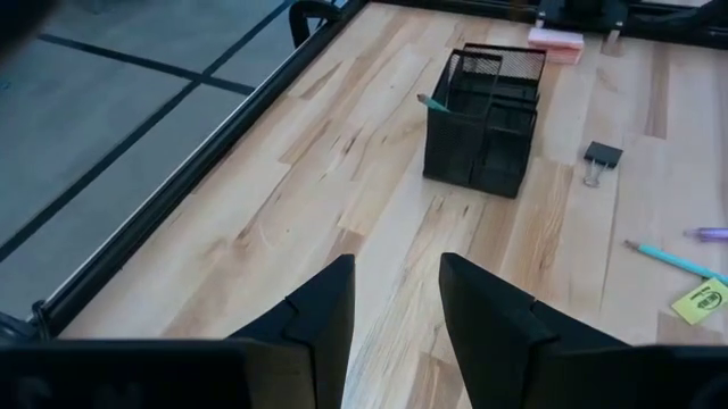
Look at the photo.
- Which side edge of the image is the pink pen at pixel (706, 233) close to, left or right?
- Right.
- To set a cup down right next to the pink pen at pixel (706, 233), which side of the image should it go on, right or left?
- Right.
